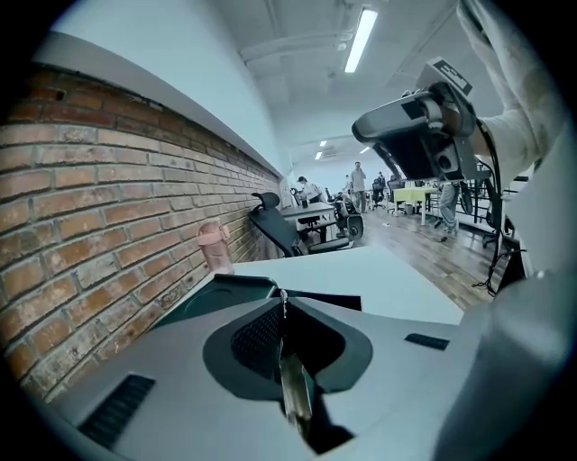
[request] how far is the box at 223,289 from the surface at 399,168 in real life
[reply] Straight line: 32.4 centimeters.
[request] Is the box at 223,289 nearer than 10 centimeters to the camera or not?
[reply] nope
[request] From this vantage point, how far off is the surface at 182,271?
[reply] Approximately 42.5 centimeters.
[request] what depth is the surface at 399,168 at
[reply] That's 13.7 centimeters.
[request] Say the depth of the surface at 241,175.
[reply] Estimated at 107.5 centimeters.
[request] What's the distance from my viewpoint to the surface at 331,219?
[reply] Its depth is about 169.2 centimeters.
